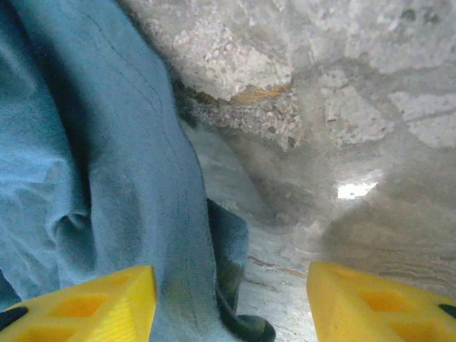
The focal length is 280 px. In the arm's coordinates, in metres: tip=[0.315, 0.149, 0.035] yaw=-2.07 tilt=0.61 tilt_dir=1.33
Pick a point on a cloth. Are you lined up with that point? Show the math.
Cloth: pixel (103, 194)
Where the gripper would land if it went straight down: (245, 259)
Gap right in the picture ≈ -0.066 m
Gap up in the picture ≈ 0.008 m
Picture right, in the arm's axes = (cos(yaw), sin(yaw)) = (cos(-2.07), sin(-2.07)) = (-0.479, -0.878)
Picture up, in the arm's axes = (-sin(yaw), cos(yaw)) = (0.878, -0.479)
Move = gap right · picture right + gap up · picture up = -0.066 · (-0.479, -0.878) + 0.008 · (0.878, -0.479) = (0.039, 0.054) m
Goal = tip + move = (0.315, 0.149) + (0.039, 0.054) = (0.354, 0.203) m
Distance to move = √(0.039² + 0.054²) = 0.067 m
Lined up (within 0.02 m)? 0.067 ≥ 0.02, so no
